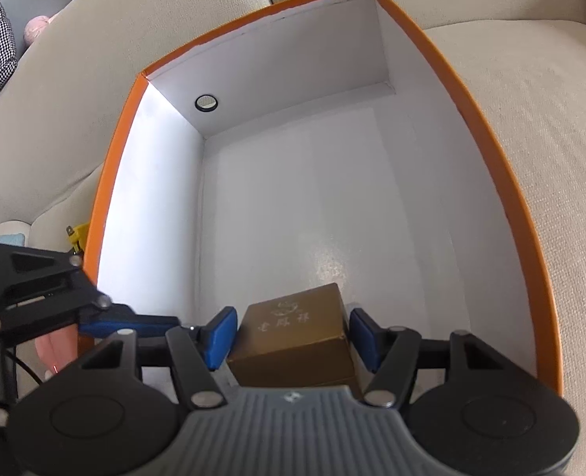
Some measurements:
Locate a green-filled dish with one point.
Green-filled dish not found.

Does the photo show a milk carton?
No.

